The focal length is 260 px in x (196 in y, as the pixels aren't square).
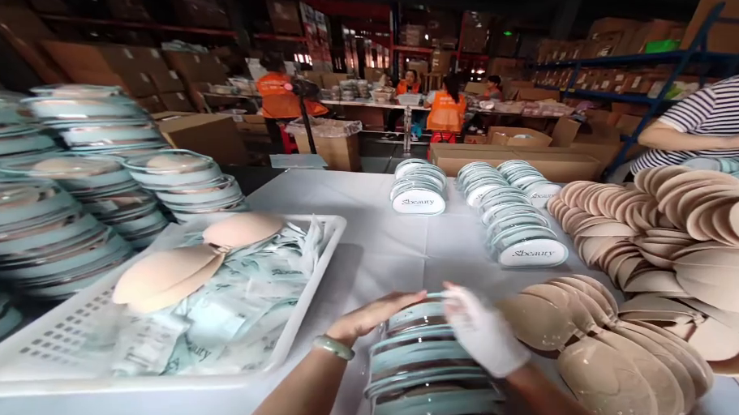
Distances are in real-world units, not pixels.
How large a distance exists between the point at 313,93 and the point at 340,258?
6.969 feet

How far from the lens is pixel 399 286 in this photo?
1.753 ft

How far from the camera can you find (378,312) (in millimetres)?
368

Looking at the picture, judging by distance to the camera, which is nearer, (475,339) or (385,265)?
(475,339)

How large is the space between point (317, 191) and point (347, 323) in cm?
75.6

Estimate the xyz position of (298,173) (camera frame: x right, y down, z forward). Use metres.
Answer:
(-0.294, -0.195, 1.253)

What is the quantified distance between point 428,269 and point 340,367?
0.308 metres

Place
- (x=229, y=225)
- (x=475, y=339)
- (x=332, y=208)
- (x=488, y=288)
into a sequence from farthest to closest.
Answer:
(x=332, y=208) → (x=229, y=225) → (x=488, y=288) → (x=475, y=339)

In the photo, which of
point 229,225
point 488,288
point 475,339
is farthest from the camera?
point 229,225

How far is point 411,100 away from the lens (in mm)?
3416

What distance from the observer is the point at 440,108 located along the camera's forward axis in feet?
9.771

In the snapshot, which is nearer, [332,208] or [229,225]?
[229,225]

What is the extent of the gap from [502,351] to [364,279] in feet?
1.141

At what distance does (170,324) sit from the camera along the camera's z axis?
17.83 inches

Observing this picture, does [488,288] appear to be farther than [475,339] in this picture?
Yes

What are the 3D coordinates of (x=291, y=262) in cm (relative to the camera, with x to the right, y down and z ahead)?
(-12.8, 12.7, 50.0)

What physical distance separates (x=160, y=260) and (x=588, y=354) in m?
0.670

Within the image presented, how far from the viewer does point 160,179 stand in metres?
0.660

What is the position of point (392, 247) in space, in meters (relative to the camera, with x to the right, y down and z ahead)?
(0.061, 0.137, 0.678)

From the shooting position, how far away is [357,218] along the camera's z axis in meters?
0.829

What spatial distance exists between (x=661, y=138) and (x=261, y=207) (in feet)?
4.666

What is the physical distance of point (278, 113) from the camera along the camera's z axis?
2449 millimetres

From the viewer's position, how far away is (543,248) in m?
0.511
